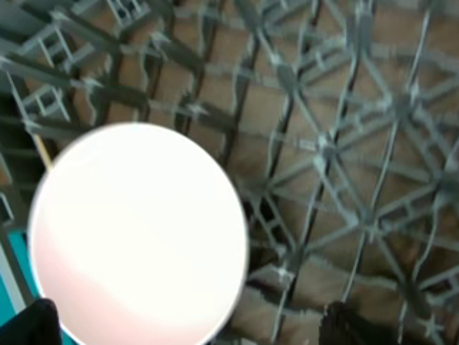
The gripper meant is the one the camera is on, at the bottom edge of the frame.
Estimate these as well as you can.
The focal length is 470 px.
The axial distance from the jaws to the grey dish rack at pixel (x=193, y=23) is 0.302m.
